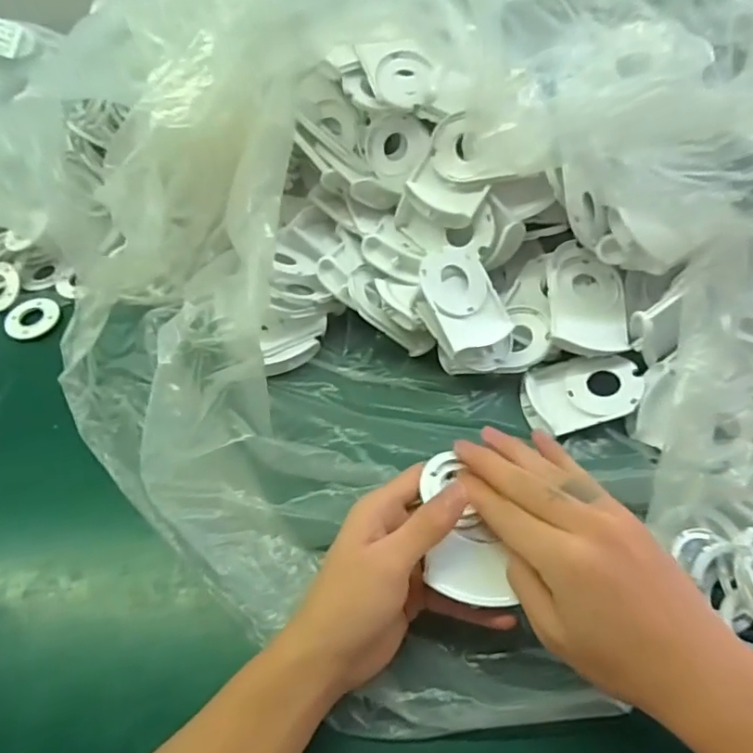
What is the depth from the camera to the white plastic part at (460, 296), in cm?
41.6
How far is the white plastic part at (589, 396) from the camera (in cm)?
41.3
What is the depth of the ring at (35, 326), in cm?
49.4
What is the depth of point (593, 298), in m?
0.413
